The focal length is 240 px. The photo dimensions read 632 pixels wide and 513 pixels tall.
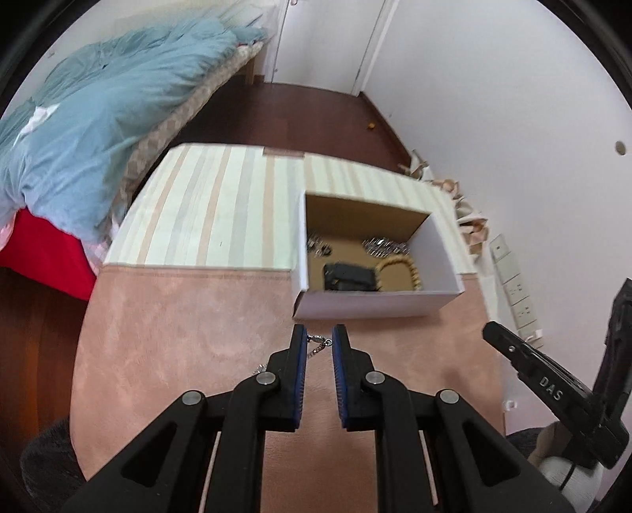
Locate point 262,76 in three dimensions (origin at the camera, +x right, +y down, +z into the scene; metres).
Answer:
(-0.522, -1.818, 1.724)

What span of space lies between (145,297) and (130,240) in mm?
93

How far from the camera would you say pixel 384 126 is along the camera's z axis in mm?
1592

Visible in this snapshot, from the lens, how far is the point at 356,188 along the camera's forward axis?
1.300ft

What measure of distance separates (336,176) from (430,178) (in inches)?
29.56

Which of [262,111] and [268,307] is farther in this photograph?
[262,111]

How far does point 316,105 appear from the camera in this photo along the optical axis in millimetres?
1619

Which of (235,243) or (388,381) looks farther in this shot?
(235,243)

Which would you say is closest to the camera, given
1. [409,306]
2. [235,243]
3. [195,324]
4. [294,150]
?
[195,324]

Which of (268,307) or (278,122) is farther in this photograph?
(278,122)

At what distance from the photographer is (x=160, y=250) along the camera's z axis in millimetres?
255

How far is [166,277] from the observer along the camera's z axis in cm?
24.1

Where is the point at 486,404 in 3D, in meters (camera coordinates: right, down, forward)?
(0.240, 0.194, 0.241)

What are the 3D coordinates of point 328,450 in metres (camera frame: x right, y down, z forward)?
(0.011, 0.180, 0.188)

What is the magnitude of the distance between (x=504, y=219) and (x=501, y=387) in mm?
708

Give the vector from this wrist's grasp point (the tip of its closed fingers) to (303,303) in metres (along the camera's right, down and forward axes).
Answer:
(-0.013, -0.003, 0.087)

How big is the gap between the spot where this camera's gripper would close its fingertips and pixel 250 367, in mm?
126

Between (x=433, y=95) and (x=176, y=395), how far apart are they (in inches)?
62.53

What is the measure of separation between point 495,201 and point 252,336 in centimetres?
97.0

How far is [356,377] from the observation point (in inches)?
3.05

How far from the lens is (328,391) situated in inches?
8.75

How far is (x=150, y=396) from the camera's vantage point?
172mm

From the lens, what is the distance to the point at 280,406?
0.064 metres

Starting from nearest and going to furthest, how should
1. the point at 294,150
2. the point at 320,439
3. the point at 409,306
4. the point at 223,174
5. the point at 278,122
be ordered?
the point at 320,439 < the point at 409,306 < the point at 223,174 < the point at 294,150 < the point at 278,122

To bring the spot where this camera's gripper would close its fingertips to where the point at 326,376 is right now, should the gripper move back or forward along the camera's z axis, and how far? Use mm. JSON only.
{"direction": "forward", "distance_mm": 100}

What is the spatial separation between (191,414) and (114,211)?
1.349 ft

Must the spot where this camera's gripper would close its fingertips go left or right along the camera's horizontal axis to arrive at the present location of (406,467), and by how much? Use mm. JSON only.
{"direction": "right", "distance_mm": 20}
